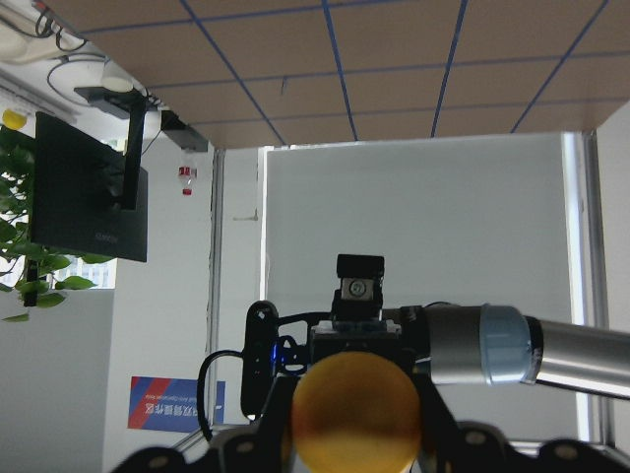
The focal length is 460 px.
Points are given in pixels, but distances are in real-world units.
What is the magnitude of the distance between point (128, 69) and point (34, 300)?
7.723 ft

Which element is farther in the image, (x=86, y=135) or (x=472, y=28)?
(x=86, y=135)

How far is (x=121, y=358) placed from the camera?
2678 mm

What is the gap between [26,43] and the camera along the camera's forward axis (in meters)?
1.013

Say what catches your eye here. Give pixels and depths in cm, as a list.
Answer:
- cap (357, 408): 13.6 cm

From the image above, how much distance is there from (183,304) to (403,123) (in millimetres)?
1808

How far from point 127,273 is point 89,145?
5.349ft

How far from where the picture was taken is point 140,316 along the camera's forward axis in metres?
2.687

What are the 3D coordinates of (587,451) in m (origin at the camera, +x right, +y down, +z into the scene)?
(0.061, 0.048, 0.102)

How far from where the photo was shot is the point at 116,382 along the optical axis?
2.667 metres

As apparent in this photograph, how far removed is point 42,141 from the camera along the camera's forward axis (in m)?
1.092

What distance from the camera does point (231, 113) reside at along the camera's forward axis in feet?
4.105

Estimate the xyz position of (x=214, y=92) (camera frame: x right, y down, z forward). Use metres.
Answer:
(-0.251, -0.358, 1.122)

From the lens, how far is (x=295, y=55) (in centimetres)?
96.1

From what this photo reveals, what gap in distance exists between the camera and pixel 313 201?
264.2 centimetres

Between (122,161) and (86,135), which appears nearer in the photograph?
(86,135)

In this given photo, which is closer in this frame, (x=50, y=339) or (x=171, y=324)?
(x=171, y=324)

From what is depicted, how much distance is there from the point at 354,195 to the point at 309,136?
3.920ft
